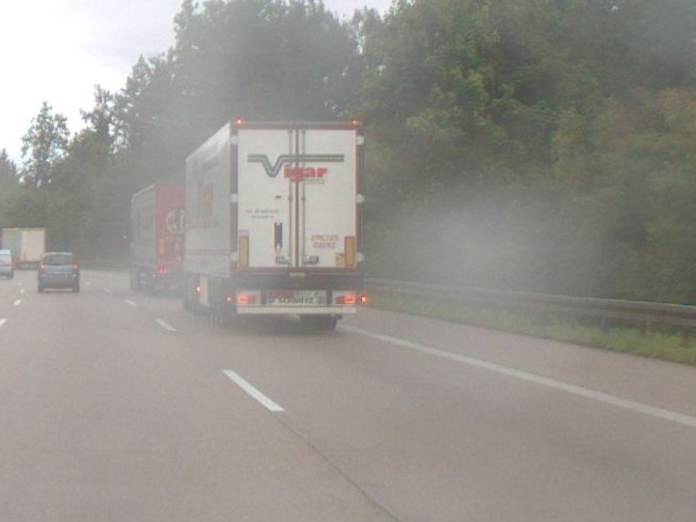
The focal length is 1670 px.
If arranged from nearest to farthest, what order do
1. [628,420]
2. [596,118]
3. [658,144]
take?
[628,420]
[658,144]
[596,118]

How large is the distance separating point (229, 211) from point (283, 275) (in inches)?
60.7

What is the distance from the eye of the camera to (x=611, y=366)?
23759 mm

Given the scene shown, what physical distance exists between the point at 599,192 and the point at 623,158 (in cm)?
146

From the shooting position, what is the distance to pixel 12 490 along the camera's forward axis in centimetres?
1083

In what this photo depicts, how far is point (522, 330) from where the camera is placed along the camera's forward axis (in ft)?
104

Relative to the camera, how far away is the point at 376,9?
31647mm

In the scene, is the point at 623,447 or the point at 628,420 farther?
the point at 628,420

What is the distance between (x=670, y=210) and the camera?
37.9 m

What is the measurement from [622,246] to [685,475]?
91.7 ft

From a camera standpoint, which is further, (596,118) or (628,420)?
(596,118)

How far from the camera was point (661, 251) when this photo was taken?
3692cm

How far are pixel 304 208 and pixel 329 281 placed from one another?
141cm

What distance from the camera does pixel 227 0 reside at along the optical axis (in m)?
31.4

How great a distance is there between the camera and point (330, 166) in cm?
3186

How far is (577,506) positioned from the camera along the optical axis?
10.5 meters

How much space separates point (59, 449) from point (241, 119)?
1890 centimetres

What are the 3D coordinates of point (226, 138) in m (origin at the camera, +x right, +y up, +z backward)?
(-2.28, 2.20, -31.61)

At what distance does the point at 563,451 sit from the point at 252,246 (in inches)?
724

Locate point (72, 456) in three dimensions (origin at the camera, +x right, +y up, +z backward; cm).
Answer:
(-211, -143, -1271)

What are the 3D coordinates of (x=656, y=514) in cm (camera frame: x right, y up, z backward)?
(185, -147, -1055)

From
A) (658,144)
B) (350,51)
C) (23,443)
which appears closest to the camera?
(23,443)
